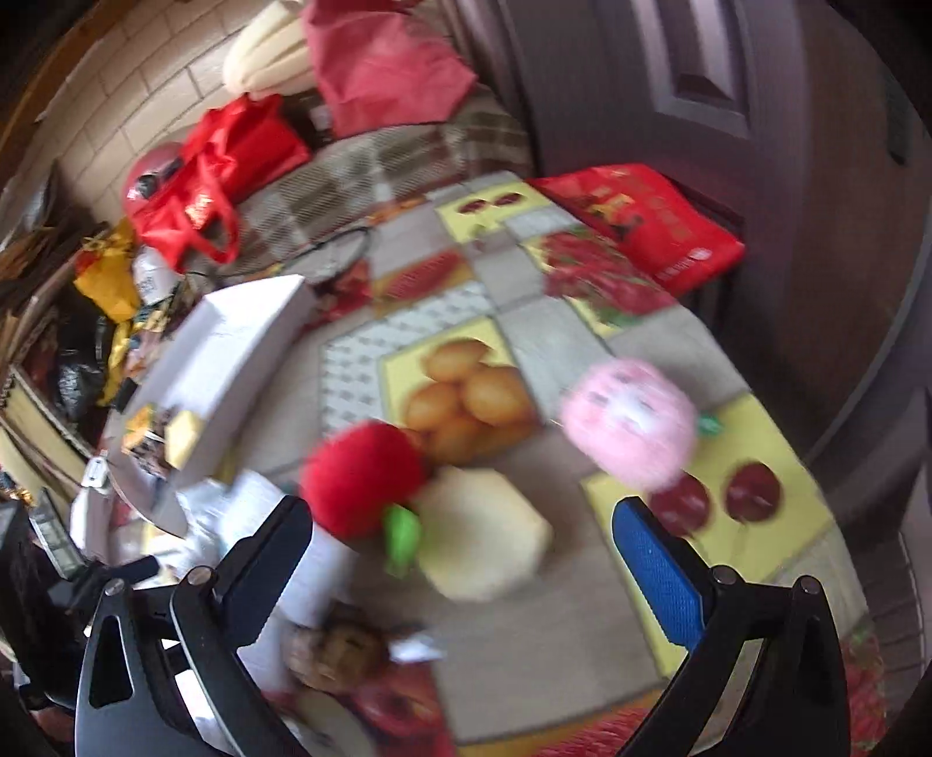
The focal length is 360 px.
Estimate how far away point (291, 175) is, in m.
0.514
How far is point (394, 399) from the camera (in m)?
0.265
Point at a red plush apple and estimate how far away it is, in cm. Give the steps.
Location: (364, 484)
Edge pixels: (323, 440), (390, 507)
Span in the image = √((390 − 323)² + (507 − 440)²) = 95 px
True span ≈ 4.7 cm
Distance = focal length × true span / span in the image = 360 × 4.7 / 95 = 17.8 cm
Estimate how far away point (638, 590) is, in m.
0.141
